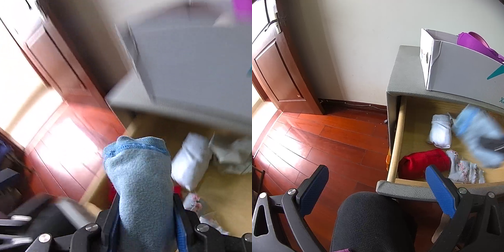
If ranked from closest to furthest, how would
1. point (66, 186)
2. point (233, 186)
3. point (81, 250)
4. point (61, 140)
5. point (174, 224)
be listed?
point (81, 250)
point (174, 224)
point (233, 186)
point (66, 186)
point (61, 140)

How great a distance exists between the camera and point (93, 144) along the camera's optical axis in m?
1.11

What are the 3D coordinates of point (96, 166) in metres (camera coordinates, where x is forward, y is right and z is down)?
(0.971, -0.185, 0.245)

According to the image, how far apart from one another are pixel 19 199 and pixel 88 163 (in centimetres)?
80.4

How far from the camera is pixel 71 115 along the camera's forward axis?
1.52 metres

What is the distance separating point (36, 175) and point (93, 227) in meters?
1.40

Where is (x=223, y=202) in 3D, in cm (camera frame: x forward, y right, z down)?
(21.1, 16.4, 12.6)

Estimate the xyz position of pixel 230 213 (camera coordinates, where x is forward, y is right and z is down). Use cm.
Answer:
(19.3, 17.1, 14.0)

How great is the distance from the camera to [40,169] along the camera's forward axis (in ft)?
4.00

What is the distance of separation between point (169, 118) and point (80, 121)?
44.47 inches

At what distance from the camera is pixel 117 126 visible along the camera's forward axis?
1118mm

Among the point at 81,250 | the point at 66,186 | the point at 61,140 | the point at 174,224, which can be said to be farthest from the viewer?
the point at 61,140

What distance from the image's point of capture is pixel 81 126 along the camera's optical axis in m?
1.33

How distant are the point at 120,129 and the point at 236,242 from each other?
104.0 cm

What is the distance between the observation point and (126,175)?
0.10 meters

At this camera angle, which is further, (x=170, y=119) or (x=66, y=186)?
(x=66, y=186)

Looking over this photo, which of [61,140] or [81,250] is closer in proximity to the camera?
[81,250]

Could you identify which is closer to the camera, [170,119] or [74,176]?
[170,119]

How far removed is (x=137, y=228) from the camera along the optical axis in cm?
7.5

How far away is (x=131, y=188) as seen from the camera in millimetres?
90

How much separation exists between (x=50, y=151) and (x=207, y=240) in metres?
1.45

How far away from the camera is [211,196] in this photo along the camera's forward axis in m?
0.23

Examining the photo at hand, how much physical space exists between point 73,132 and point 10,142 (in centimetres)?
79.2
